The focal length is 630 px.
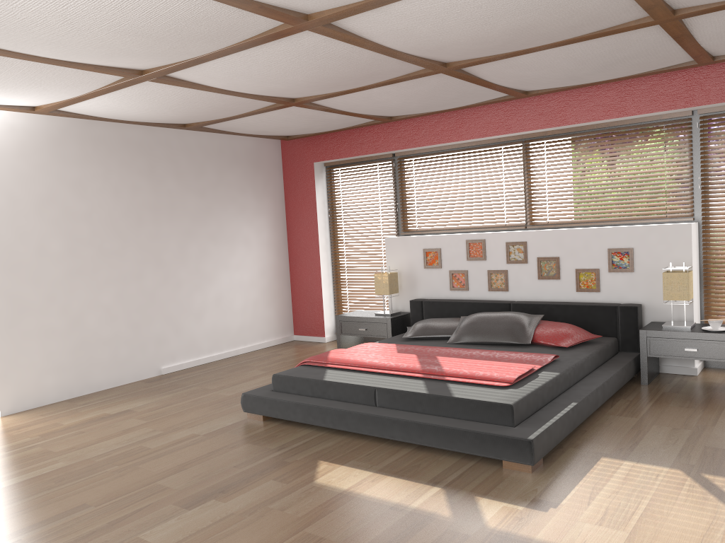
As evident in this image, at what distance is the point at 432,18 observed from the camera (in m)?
3.12

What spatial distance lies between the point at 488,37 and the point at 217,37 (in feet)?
4.77

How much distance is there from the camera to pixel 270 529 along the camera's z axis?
2814mm

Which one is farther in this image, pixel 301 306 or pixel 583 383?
pixel 301 306

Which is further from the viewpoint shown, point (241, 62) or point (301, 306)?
point (301, 306)

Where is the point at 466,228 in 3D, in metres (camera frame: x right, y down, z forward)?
(1.05, -0.44, 6.33)

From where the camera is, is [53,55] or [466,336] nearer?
[53,55]

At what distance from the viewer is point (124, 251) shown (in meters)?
5.84

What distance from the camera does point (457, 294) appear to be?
6.16 metres

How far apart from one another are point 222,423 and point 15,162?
2.75 metres

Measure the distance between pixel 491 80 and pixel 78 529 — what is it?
3938 millimetres

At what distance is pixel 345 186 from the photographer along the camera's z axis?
7286mm

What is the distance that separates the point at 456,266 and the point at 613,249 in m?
1.49

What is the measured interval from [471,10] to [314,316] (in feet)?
16.0

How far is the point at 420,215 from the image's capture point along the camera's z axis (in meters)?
6.66

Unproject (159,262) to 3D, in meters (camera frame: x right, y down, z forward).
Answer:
(-1.99, -0.09, 6.15)

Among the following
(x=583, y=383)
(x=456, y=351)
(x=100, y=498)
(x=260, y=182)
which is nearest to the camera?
(x=100, y=498)

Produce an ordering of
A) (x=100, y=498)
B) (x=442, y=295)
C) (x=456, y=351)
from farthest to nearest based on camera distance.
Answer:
1. (x=442, y=295)
2. (x=456, y=351)
3. (x=100, y=498)

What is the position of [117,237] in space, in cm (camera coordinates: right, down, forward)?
(-226, -31, 579)

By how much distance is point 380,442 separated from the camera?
12.6ft

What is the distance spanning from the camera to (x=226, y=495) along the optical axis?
321 cm

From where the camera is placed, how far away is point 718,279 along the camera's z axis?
5.04m

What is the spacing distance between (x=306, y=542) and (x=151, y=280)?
13.1 feet
